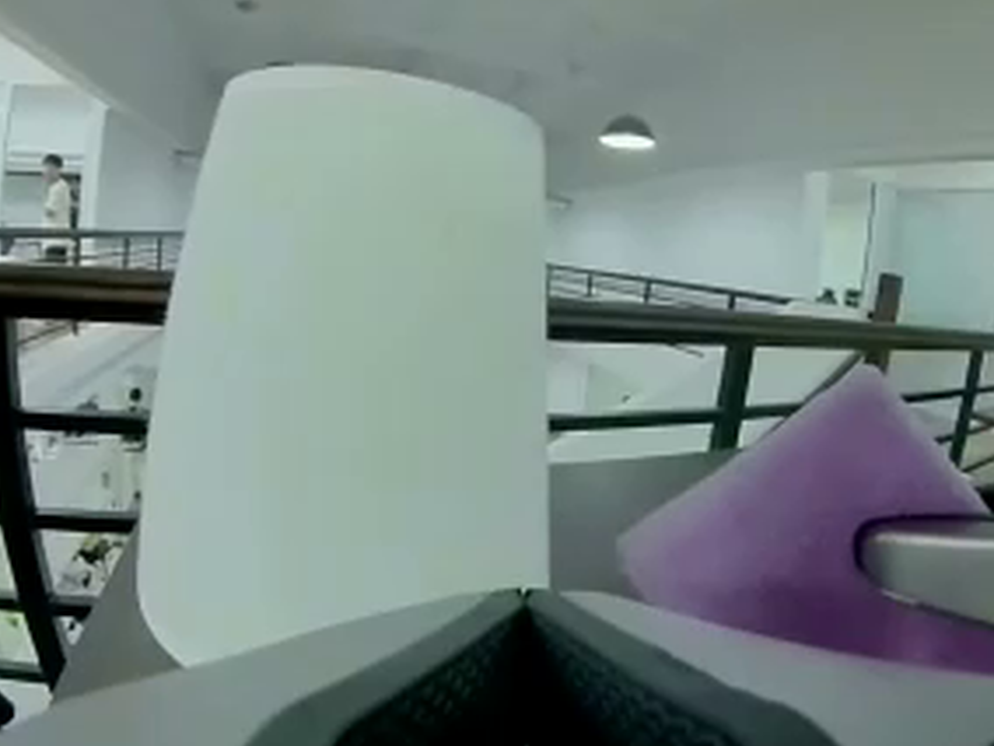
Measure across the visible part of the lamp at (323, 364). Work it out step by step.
Physical size ≈ 11.6 cm
Edges: (160, 366), (545, 362)
Size in pixels = √((545 − 160)² + (366 − 362)²) = 385 px
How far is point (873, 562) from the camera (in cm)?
15.6
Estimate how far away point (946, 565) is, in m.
0.13
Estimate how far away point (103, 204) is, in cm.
419.5
